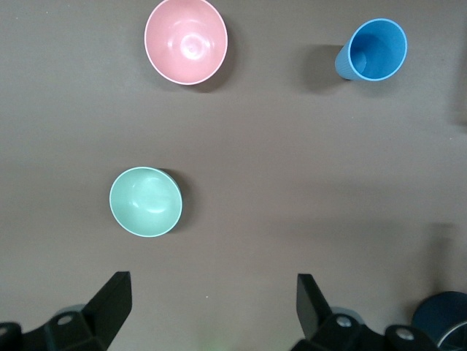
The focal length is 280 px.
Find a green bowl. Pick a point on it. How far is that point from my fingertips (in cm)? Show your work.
Where the fingertips would meet: pixel (216, 279), depth: about 16.4 cm
Green bowl: pixel (144, 194), depth: about 57.1 cm
Ahead = object depth - fingertip depth = 57.1 - 16.4 = 40.7 cm
Right of the fingertips: about -17.2 cm
Down from the fingertips: about -2.4 cm
Total distance = sqrt(ahead^2 + right^2 + down^2) = sqrt(40.7^2 + (-17.2)^2 + (-2.4)^2) = 44.3 cm
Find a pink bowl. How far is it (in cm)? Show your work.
Pixel: (185, 33)
Edge pixels: (144, 42), (227, 42)
Span in pixels = 227 - 144 = 83 px
Actual span: about 13.6 cm
Depth = focal length * actual span / span in pixels = 280 * 13.6 / 83 = 45.9 cm
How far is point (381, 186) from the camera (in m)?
0.55
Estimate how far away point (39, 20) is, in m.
0.51
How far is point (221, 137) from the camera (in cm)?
54.2
